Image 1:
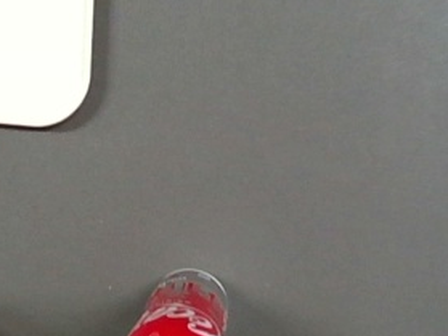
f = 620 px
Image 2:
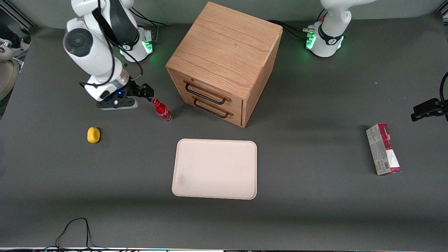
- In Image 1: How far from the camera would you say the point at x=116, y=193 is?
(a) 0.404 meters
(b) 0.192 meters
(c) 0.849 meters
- (a)
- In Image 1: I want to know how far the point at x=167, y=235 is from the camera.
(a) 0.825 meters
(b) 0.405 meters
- (b)
